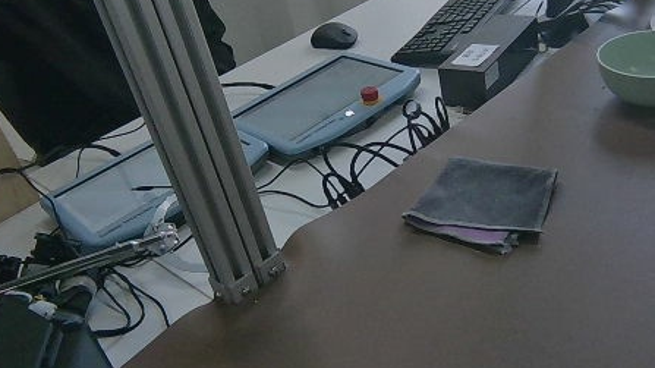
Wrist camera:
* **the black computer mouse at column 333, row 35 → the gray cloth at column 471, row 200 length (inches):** 32.0
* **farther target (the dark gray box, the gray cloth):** dark gray box
